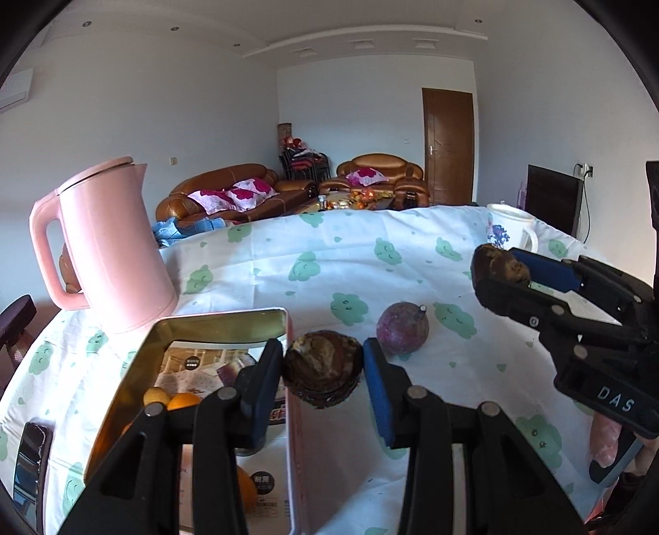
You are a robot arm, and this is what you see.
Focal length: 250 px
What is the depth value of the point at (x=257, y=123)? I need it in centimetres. roughly 345.2 centimetres
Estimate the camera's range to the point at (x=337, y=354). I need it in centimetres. roughly 11.2 centimetres
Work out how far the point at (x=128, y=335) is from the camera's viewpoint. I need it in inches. roughly 10.2 inches
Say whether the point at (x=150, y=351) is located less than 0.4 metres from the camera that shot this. yes
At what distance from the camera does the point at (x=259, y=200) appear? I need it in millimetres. roughly 2669 millimetres
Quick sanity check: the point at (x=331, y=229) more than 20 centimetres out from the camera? yes
